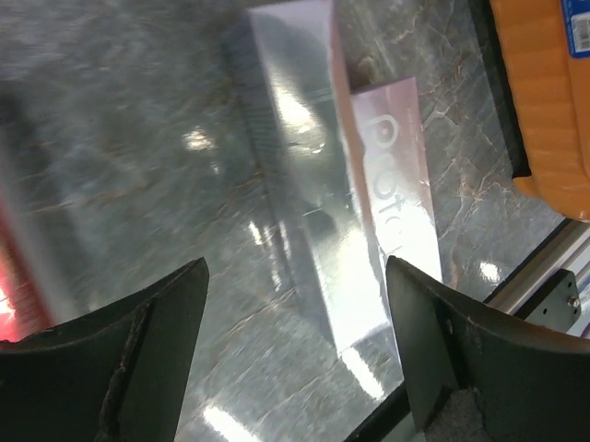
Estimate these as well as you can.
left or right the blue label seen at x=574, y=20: right
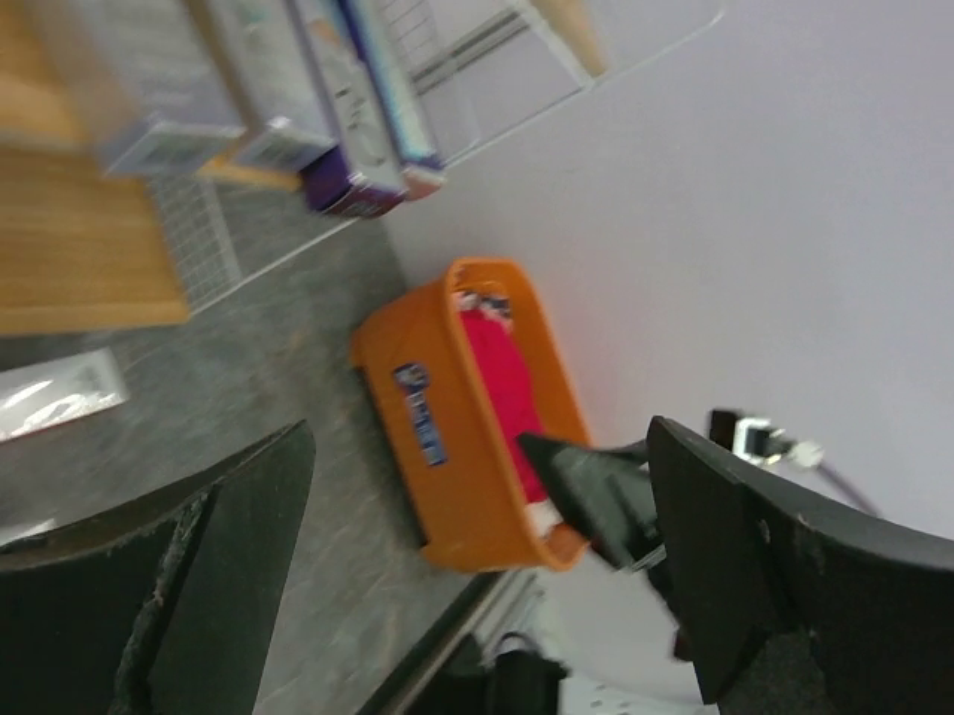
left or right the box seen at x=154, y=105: left
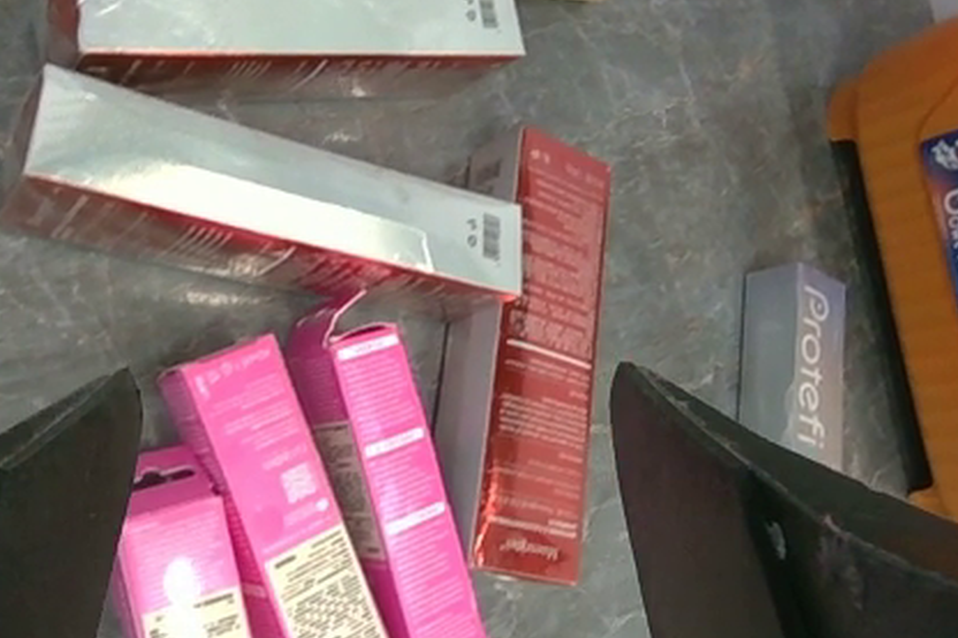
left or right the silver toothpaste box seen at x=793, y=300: right
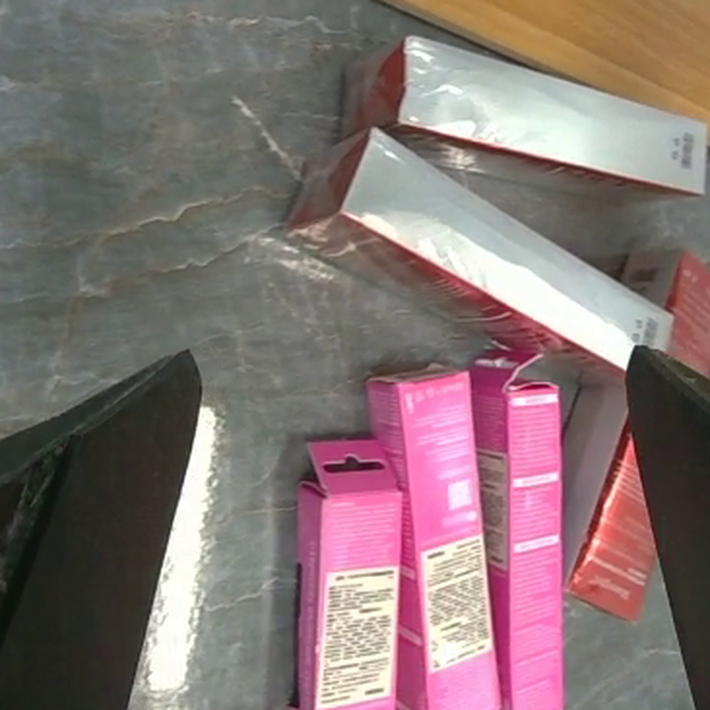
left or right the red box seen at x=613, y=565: right
